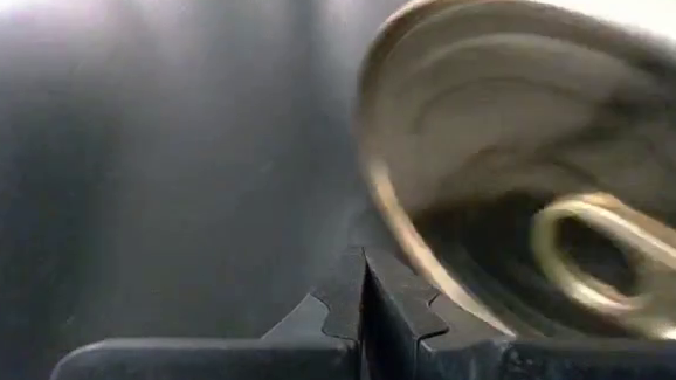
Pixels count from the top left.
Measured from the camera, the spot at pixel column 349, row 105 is 13.3 cm away.
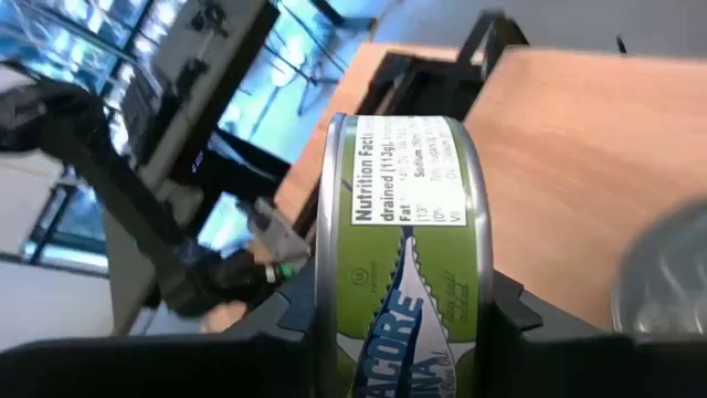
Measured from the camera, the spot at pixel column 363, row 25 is 225.7 cm away.
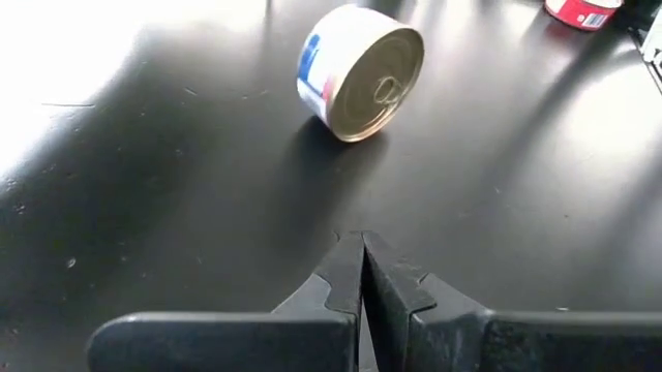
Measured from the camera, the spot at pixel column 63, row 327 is 15.5 cm away.
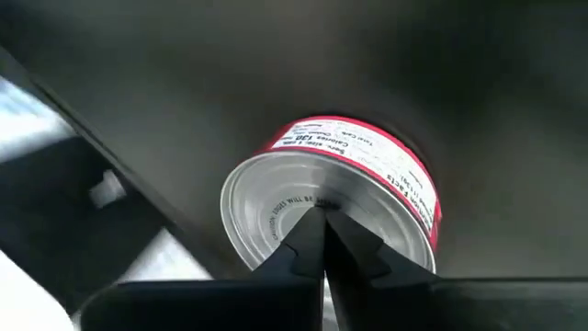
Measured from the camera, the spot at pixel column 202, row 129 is 11.4 cm away.
